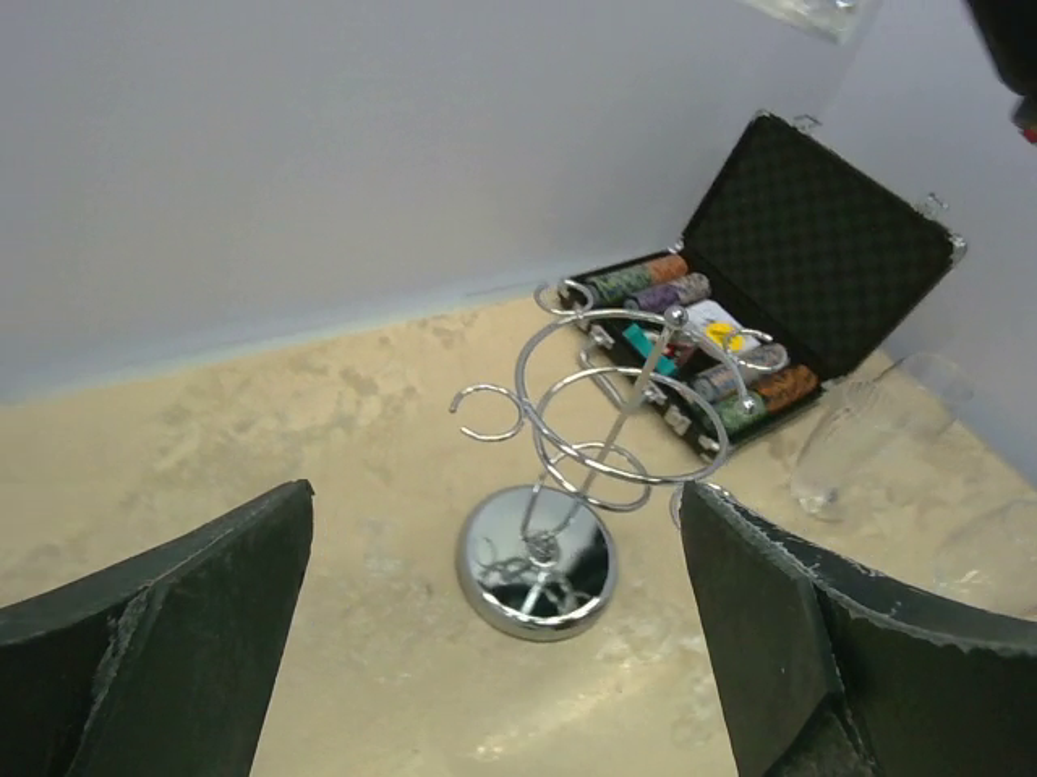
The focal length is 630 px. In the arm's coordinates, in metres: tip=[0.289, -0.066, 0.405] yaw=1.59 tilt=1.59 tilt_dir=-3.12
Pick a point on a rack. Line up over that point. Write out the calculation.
Rack: pixel (535, 543)
Where the gripper would land: below the image
Offset right in the image ≈ 0.083 m
Offset up in the image ≈ 0.198 m
Image right, in the arm's axes = (cos(yaw), sin(yaw)) = (cos(1.59), sin(1.59)) = (-0.019, 1.000)
Image up, in the arm's axes = (-sin(yaw), cos(yaw)) = (-1.000, -0.019)
Move = offset right × image right + offset up × image up = 0.083 × (-0.019, 1.000) + 0.198 × (-1.000, -0.019) = (-0.200, 0.079) m
New position = tip + move = (0.289, -0.066) + (-0.200, 0.079) = (0.089, 0.013) m
Distance to move = √((-0.200)² + 0.079²) = 0.215 m
Lined up before the move (within 0.02 m)? 0.215 ≥ 0.02, so no
